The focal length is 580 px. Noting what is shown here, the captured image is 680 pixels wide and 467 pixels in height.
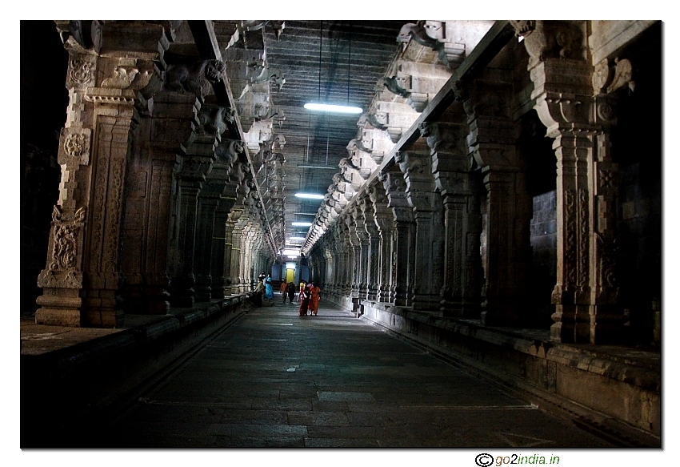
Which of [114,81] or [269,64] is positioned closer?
[114,81]

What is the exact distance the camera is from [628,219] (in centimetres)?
749

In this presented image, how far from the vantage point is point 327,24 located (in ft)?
36.9

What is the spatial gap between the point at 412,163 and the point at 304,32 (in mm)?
3536

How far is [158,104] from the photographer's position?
27.1ft

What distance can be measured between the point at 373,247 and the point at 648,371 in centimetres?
1603

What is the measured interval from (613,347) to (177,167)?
245 inches

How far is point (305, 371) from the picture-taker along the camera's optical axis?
6.88m

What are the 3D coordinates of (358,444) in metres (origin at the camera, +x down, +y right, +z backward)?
(1.40, 0.12, -3.84)

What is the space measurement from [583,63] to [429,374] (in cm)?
384

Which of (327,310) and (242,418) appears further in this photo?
(327,310)

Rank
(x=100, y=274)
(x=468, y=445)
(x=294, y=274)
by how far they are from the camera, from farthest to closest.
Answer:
(x=294, y=274), (x=100, y=274), (x=468, y=445)

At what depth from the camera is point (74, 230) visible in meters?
5.51

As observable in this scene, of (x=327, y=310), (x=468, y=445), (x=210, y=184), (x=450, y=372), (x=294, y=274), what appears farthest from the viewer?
(x=294, y=274)

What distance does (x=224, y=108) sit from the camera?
1006cm

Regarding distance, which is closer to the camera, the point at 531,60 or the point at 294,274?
the point at 531,60

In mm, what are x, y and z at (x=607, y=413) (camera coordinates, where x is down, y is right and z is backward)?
(1370, 2037, -4410)

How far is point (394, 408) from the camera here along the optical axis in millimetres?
4918

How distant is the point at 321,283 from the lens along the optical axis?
4509cm

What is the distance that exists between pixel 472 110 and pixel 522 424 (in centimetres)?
491

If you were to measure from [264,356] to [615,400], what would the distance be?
4.91 m

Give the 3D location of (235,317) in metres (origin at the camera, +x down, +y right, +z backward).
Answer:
(2.21, -2.74, -15.22)

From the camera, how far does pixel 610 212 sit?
5852mm
